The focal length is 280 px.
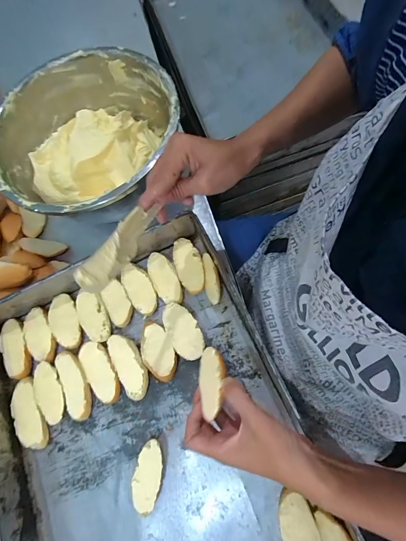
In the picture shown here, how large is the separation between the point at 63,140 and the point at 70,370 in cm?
35.5

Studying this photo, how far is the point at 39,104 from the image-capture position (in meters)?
0.48

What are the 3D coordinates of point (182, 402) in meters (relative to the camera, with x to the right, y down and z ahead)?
(-0.028, 0.183, 0.386)

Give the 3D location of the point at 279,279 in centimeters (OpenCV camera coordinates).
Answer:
(10.8, 1.4, 40.0)

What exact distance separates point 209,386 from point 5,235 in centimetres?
41.9

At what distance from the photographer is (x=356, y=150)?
0.724ft

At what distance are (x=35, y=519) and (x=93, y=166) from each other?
19.19 inches

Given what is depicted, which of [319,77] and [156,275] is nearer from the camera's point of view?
[319,77]

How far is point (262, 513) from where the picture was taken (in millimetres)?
336

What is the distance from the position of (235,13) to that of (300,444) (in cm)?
107.2

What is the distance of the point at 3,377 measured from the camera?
0.41 m

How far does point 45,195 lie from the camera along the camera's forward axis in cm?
45.9

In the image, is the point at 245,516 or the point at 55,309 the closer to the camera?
the point at 245,516

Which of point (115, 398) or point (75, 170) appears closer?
point (115, 398)

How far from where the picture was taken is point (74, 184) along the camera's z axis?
0.45 meters

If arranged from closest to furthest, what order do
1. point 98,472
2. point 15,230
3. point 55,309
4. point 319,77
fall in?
1. point 319,77
2. point 98,472
3. point 55,309
4. point 15,230

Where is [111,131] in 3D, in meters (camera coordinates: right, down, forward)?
(-0.138, -0.209, 0.431)

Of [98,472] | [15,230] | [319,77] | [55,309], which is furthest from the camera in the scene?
[15,230]

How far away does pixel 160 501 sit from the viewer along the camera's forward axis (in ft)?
1.15

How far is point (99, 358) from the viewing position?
15.85 inches

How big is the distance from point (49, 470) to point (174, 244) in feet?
1.18

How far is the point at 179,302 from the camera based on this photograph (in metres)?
0.42

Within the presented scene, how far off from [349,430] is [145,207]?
370mm
